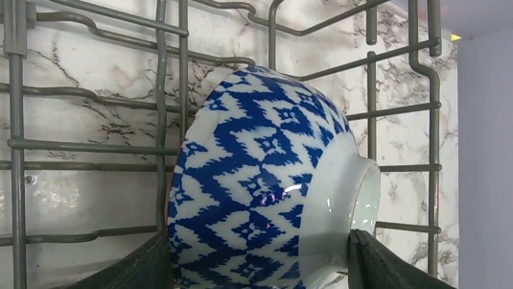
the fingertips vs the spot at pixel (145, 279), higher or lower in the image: higher
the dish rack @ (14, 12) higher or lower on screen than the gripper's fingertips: higher
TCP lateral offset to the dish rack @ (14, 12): left: 0.094 metres
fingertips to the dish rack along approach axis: 0.059 metres
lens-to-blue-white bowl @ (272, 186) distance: 0.125 metres
